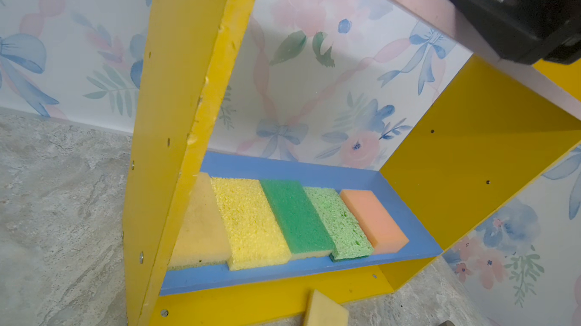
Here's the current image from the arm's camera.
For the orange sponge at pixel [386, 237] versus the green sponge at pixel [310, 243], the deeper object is the orange sponge.
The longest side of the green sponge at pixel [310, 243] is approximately 11.3cm.
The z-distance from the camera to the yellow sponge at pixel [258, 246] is 32.3cm.
